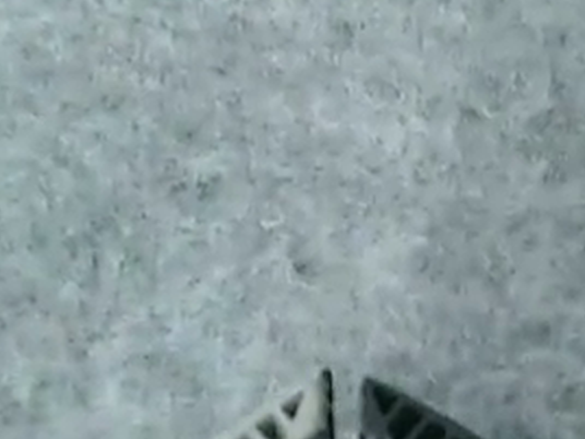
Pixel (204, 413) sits 17.0cm from the camera.
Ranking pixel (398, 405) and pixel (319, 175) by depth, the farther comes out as pixel (319, 175).
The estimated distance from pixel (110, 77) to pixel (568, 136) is 9.0cm.
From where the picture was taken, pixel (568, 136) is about 19.6cm away.
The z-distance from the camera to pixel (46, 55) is 19.9cm.
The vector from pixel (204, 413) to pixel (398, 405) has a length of 5.9cm.
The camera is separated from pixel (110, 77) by 19.8cm.
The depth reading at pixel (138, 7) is 20.5cm.
